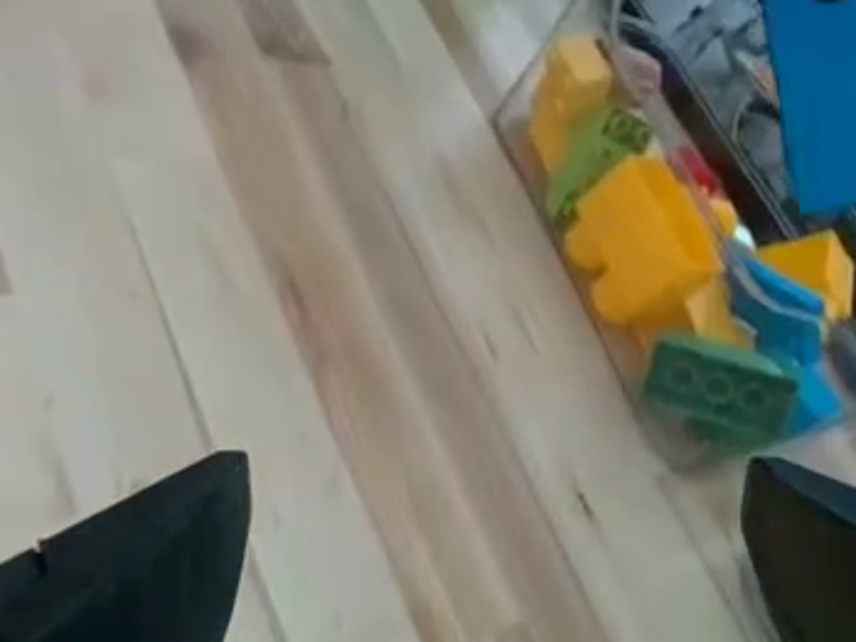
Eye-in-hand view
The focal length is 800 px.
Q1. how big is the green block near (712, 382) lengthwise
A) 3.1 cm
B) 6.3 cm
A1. B

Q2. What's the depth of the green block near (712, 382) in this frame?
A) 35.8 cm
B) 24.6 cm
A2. A

